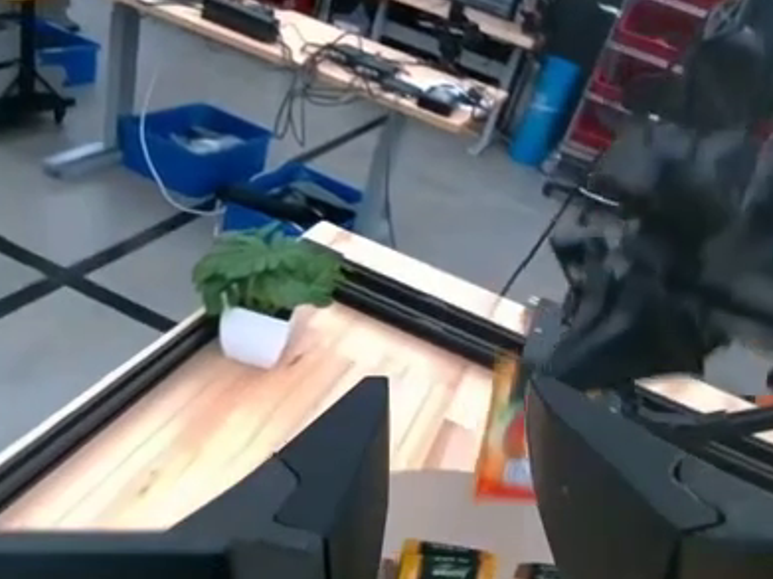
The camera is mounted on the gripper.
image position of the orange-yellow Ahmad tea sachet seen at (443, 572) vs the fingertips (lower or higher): lower
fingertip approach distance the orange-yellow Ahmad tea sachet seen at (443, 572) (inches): 9
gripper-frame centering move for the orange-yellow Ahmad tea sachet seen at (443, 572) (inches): right by 1 and down by 10
